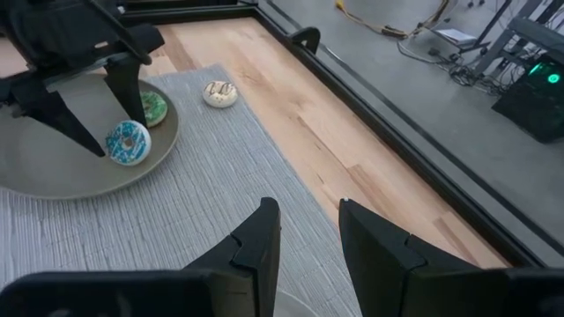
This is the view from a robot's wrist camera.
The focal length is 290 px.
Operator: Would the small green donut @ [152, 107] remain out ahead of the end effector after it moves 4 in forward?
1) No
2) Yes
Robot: 2
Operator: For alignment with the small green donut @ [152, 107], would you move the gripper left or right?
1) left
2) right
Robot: 1
